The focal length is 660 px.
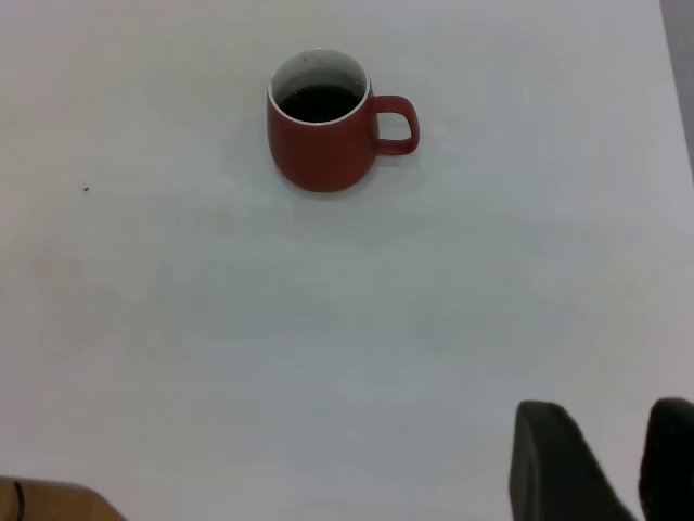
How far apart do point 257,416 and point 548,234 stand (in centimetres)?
28.2

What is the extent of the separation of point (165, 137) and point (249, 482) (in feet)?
1.070

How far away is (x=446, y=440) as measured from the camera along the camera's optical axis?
475 millimetres

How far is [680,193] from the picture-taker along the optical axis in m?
0.577

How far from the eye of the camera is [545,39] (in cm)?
67.2

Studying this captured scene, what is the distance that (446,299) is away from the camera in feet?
1.739

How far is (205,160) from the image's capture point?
0.602 meters

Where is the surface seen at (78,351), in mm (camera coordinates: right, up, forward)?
(-202, -66, 513)

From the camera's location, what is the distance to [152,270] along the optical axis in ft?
1.793

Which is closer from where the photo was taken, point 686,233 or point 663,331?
point 663,331

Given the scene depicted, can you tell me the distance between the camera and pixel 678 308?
1.721 ft

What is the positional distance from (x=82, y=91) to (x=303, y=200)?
25.2 centimetres

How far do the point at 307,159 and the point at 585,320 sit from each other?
25.4 centimetres

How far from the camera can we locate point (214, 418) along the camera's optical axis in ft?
1.592

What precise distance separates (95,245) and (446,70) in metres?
0.369

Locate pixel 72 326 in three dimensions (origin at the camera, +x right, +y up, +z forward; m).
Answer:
(-0.212, -0.047, 0.523)

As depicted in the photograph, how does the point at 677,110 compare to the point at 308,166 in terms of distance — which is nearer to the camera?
the point at 308,166

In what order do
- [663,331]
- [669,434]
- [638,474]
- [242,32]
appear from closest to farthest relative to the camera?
1. [669,434]
2. [638,474]
3. [663,331]
4. [242,32]

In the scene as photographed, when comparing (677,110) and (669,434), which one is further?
(677,110)

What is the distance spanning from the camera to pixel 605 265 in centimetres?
54.4

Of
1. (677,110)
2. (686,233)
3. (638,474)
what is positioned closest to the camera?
(638,474)

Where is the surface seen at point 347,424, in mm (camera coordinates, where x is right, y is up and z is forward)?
(5, -116, 481)

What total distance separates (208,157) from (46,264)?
0.166m
